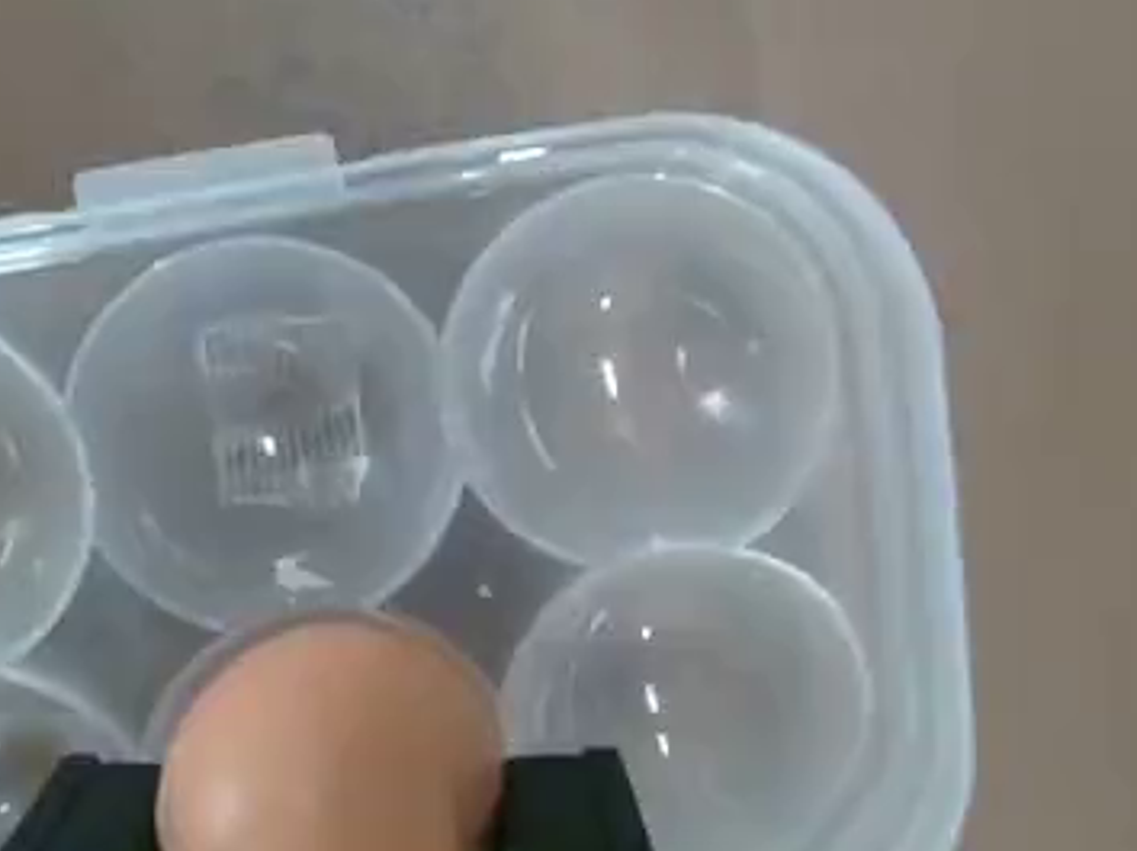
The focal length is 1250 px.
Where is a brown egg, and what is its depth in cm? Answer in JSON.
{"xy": [335, 765], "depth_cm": 12.4}
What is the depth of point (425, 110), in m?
0.178
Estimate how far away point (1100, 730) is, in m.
0.193
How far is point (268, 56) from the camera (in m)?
0.176
